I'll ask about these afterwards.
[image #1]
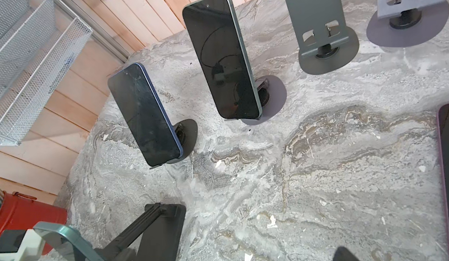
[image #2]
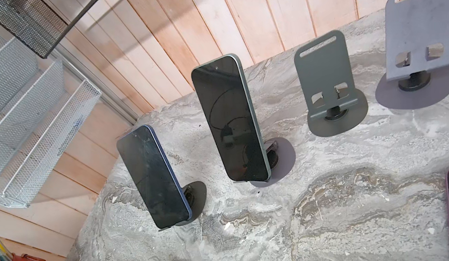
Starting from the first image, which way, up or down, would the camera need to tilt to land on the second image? up
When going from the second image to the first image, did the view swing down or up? down
